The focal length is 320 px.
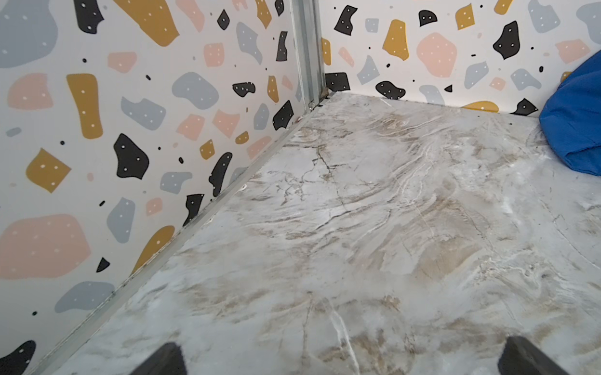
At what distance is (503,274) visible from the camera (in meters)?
0.225

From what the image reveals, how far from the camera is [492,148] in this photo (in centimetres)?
34.5

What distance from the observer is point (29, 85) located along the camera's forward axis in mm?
255

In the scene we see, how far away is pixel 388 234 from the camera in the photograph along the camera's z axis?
273 millimetres

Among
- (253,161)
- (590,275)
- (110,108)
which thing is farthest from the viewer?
(253,161)

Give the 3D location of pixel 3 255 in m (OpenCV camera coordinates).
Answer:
(-0.207, 0.044, 0.261)

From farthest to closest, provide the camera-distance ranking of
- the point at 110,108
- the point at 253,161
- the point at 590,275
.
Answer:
the point at 253,161
the point at 110,108
the point at 590,275

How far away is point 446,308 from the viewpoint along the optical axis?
214 millimetres

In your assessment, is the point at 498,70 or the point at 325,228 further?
the point at 498,70

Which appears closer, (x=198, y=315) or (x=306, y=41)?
(x=198, y=315)

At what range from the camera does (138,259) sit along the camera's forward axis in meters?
0.352

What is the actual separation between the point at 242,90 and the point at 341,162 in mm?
167

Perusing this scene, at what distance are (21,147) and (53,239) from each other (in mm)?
70

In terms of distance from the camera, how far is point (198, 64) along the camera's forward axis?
0.369 m

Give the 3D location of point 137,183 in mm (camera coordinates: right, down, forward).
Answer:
(-154, -5, 337)

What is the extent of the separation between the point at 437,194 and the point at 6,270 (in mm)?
347

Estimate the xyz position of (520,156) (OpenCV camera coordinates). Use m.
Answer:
(0.243, -0.032, 0.328)

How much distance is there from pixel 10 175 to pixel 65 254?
0.238 feet

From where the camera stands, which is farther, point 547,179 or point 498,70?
point 498,70

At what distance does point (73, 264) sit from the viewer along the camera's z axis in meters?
0.302

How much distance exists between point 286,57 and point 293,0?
0.076 m

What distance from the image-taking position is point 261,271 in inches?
10.48

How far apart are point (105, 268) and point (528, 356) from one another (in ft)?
1.124
